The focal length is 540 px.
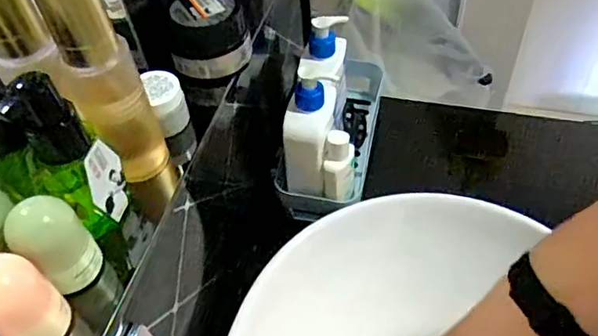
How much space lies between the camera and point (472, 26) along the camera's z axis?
5.151 ft

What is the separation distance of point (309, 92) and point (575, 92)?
69.91 inches

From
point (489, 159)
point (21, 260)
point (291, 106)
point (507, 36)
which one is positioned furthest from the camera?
point (507, 36)

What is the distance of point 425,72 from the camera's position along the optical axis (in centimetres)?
108.0

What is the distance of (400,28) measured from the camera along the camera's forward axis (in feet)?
3.480

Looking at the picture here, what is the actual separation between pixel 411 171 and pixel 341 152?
0.274 m

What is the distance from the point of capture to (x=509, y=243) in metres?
0.584

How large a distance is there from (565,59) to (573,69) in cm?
7.6

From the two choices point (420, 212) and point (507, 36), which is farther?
point (507, 36)

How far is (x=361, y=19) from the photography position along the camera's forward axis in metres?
0.989

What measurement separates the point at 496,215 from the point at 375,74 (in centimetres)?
30.9

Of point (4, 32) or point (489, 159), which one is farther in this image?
point (489, 159)

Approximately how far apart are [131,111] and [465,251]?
404 millimetres

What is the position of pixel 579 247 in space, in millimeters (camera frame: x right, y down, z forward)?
(184, 52, 347)

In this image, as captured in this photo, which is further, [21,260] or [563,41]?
[563,41]

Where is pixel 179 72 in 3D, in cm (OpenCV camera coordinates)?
(-10.2, -8.2, 46.1)

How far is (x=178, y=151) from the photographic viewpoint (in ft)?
1.436

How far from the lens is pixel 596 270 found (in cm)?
33.2

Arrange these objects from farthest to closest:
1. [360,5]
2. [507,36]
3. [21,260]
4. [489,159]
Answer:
[507,36]
[360,5]
[489,159]
[21,260]

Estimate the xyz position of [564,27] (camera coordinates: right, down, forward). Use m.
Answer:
(0.852, -0.453, 1.677)

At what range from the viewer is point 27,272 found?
297mm

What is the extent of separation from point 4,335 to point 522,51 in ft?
5.726

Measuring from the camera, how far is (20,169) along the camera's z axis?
32.4 cm
